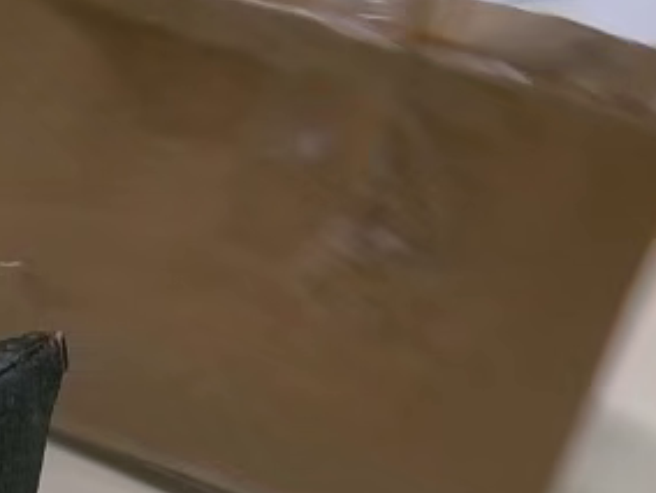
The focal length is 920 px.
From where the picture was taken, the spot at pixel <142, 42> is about 21.4cm away.
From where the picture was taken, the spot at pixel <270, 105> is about 21.1cm away.
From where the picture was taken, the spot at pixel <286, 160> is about 21.5cm away.
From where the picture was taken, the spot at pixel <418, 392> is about 22.7cm away.
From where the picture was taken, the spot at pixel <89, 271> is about 23.4cm away.
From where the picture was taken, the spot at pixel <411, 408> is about 22.9cm away.
